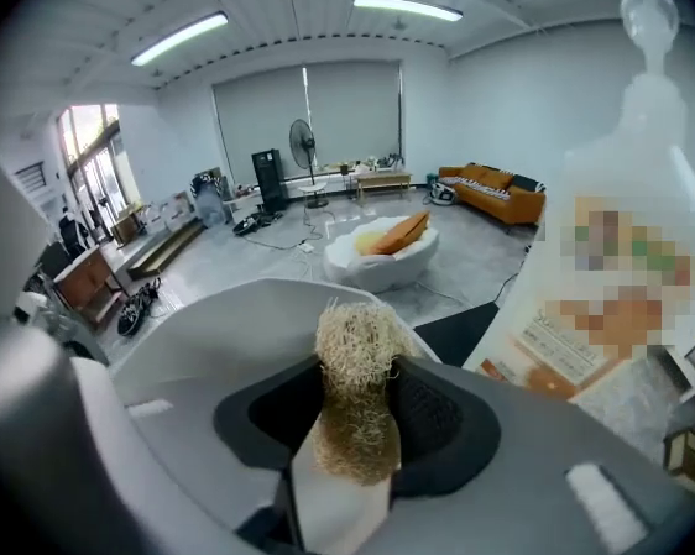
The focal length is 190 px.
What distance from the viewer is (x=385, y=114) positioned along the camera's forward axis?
105.79 inches

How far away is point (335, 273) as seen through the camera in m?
1.252

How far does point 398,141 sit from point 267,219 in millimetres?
2908

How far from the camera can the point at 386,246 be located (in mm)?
1045

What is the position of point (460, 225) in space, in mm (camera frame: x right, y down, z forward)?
(1402, -632, 2012)

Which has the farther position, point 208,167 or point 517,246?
point 208,167

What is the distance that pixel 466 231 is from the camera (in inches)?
74.29

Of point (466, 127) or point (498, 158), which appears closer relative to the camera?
point (498, 158)

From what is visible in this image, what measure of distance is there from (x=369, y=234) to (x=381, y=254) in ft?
1.765

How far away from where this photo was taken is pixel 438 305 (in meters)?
1.168

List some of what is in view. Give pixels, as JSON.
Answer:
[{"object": "detergent bottle", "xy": [615, 258]}, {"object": "straw-coloured fibre scrubber", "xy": [358, 397]}]

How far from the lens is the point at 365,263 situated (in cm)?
106.7

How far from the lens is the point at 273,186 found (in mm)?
2848

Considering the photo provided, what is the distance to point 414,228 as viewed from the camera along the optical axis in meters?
1.084

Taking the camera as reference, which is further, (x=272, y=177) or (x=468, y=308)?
(x=272, y=177)

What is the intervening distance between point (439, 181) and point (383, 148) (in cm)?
131.7

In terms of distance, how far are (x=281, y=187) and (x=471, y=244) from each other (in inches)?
119.13

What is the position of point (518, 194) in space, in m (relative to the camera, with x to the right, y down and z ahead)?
(1.917, -0.903, 1.479)
